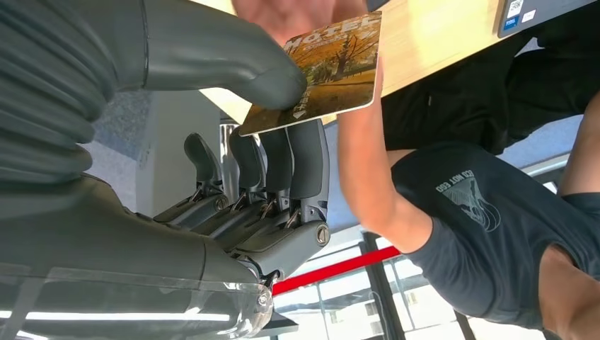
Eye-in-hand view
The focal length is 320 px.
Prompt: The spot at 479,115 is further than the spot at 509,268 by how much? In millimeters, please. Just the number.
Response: 181

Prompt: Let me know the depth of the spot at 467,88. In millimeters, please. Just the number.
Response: 630

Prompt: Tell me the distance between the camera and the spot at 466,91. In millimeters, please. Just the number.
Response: 631

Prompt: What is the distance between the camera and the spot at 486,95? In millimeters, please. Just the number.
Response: 626

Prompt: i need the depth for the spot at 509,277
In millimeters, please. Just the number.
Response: 454

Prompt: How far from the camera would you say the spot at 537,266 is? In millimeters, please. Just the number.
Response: 450

